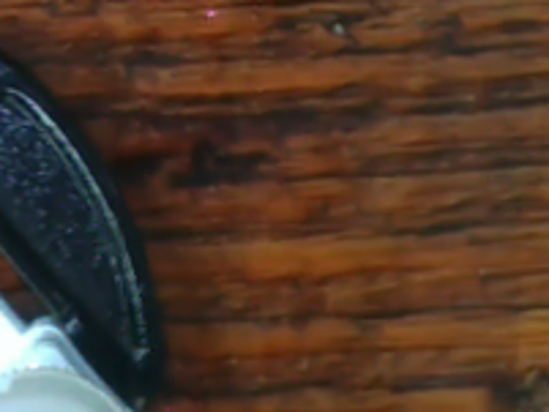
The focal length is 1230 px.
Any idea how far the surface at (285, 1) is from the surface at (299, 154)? 1.8 inches
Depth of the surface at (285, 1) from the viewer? 14.8 inches
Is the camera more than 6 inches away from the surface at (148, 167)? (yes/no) yes
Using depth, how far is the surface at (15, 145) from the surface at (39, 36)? 1.5 inches
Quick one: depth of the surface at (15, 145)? 13.7 inches
